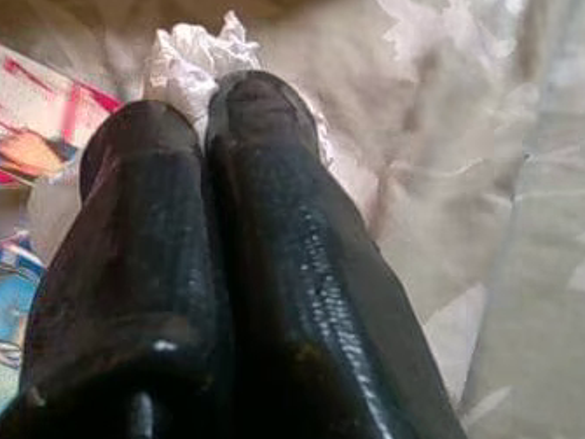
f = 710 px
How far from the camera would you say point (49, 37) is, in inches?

Measured from the camera, point (49, 37) is 11 inches away.

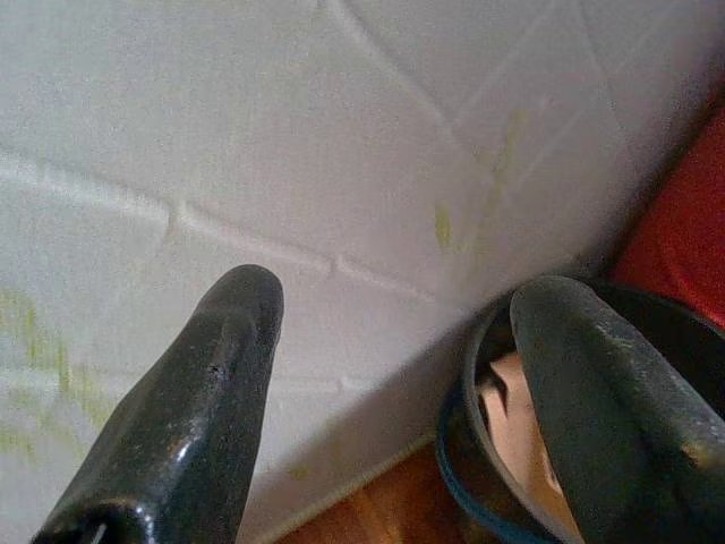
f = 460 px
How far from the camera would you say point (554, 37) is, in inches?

Measured from the camera, point (554, 37) is 12 inches away.

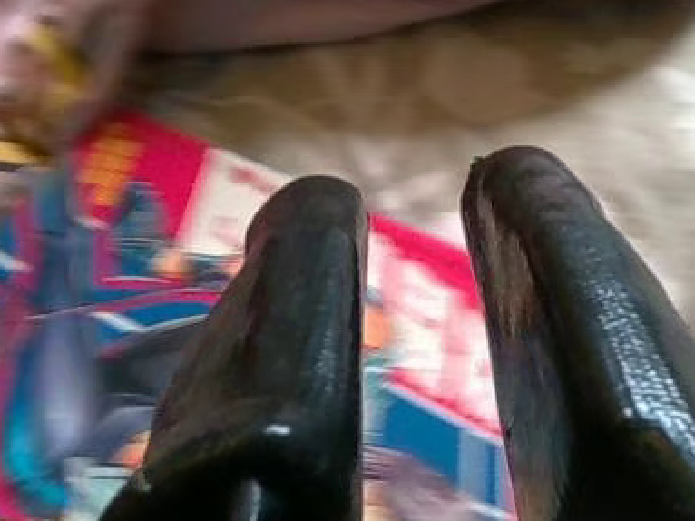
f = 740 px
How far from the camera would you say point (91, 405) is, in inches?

Measured from the camera, point (91, 405) is 9 inches away.

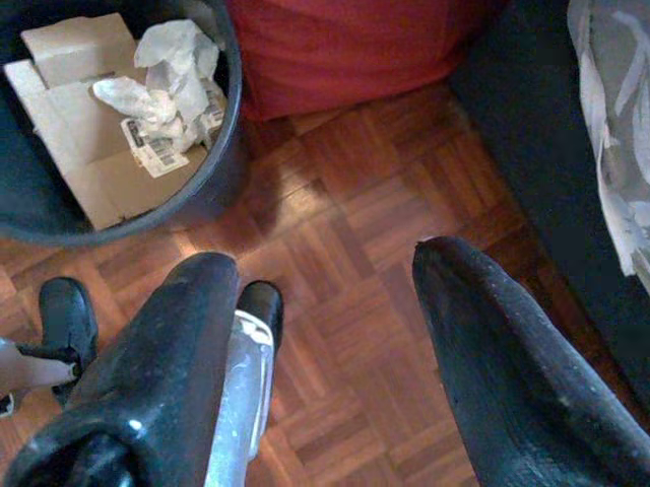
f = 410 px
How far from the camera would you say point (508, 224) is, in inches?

Measured from the camera, point (508, 224) is 25 inches away.

